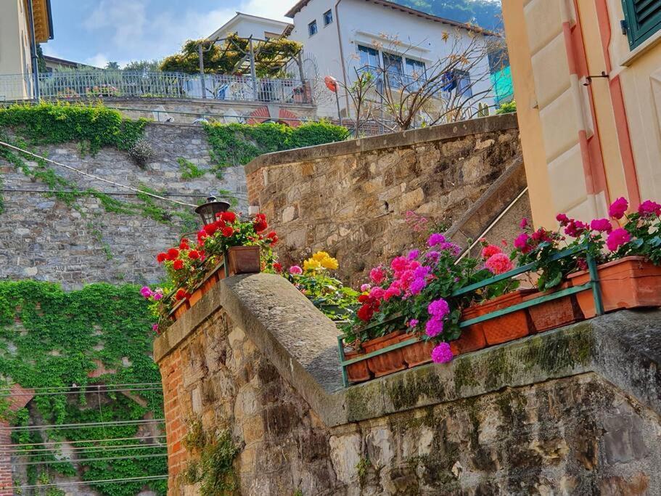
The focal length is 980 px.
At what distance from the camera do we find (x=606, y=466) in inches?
126

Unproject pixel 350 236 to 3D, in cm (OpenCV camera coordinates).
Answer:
(20, -11, 951)

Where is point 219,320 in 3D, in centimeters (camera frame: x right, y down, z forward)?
(-70, 46, 619)

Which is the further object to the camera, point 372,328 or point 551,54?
point 551,54

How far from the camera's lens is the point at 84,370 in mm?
17000

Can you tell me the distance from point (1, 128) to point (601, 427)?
713 inches

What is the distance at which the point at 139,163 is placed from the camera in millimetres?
20469

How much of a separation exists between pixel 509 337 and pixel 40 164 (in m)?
17.2

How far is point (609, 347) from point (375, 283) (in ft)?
6.80

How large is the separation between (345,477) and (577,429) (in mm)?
1549

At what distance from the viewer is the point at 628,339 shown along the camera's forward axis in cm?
310

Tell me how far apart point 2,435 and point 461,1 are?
42898 mm

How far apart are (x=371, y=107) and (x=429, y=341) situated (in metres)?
13.1

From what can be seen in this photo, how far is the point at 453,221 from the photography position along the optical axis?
848 cm

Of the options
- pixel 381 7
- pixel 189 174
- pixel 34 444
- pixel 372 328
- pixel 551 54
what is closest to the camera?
pixel 372 328

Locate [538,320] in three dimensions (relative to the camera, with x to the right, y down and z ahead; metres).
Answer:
(0.75, 0.26, 3.56)

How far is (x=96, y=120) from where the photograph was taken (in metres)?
20.2

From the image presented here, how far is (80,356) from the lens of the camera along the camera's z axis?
56.1 ft

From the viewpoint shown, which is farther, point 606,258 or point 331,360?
point 331,360

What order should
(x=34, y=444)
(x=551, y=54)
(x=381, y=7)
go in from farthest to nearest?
(x=381, y=7) > (x=34, y=444) > (x=551, y=54)

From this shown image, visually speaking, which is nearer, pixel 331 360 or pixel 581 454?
pixel 581 454

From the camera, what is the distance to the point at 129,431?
16.8 meters

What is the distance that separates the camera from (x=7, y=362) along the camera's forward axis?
54.0 feet
